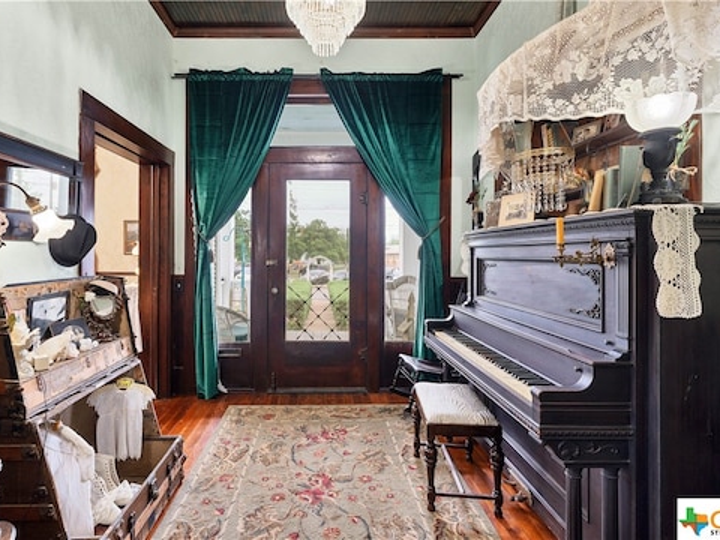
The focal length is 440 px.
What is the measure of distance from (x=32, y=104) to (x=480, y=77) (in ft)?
11.0

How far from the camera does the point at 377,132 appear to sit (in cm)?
389

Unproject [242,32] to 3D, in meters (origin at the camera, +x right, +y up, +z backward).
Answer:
(-1.05, 2.11, -3.82)

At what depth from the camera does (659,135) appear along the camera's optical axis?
157 cm

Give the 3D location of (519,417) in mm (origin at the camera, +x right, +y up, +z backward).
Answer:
(574, -539, -1668)

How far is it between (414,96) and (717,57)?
270 cm

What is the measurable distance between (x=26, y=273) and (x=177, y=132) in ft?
7.43

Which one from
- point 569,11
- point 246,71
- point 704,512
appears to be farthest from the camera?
point 246,71

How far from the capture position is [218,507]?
2.13 meters

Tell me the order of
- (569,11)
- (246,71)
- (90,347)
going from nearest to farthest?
(90,347) → (569,11) → (246,71)

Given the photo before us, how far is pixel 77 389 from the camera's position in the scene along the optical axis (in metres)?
1.70

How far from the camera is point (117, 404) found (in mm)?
2150

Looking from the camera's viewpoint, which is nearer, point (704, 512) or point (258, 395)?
point (704, 512)

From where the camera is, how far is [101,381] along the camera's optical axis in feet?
6.16

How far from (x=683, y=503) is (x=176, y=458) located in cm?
218

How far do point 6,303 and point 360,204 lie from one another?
291 centimetres

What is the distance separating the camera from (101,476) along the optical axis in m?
1.97

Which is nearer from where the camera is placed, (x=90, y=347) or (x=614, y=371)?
(x=614, y=371)

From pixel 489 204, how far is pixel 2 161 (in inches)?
105

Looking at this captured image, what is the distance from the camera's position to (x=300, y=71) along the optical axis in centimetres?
388

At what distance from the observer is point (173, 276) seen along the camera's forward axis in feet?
12.5

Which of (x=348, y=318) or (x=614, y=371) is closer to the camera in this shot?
(x=614, y=371)

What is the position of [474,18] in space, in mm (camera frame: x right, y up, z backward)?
(962, 2142, -3867)
